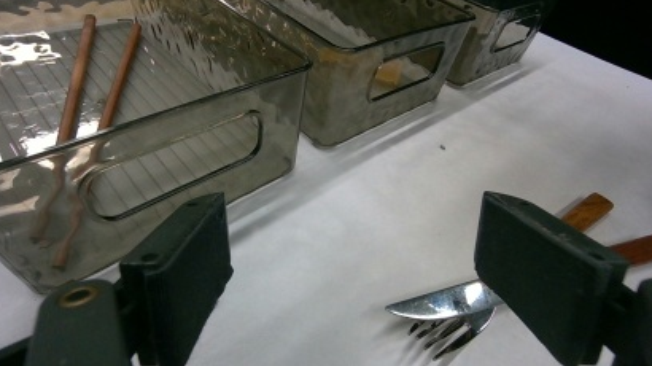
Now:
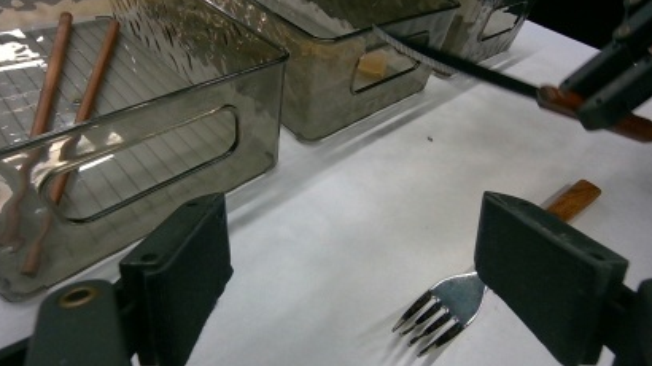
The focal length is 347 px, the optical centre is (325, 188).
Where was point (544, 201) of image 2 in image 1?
[556, 212]
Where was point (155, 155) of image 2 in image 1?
[178, 158]
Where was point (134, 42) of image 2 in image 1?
[154, 44]
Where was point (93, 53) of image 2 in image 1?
[115, 55]
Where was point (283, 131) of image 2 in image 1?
[301, 136]
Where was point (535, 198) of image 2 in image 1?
[546, 208]
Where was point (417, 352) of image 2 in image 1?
[432, 355]
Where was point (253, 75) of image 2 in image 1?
[278, 82]
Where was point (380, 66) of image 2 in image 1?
[395, 74]
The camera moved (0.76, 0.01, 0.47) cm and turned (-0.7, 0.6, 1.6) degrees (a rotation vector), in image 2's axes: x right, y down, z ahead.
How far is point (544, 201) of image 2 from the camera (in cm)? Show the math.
In image 1: (556, 212)
Lens distortion: small
Without the rotation = (556, 212) rotated by (0.7, -0.6, -1.6) degrees = (551, 201)
Disparity in x = 551 - 544 = 7 px, too small to triangulate
Depth: about 24.1 cm
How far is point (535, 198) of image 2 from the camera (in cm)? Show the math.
In image 1: (546, 208)
Lens distortion: small
Without the rotation = (546, 208) rotated by (0.7, -0.6, -1.6) degrees = (541, 198)
Disparity in x = 541 - 535 = 6 px, too small to triangulate
Depth: about 24.1 cm
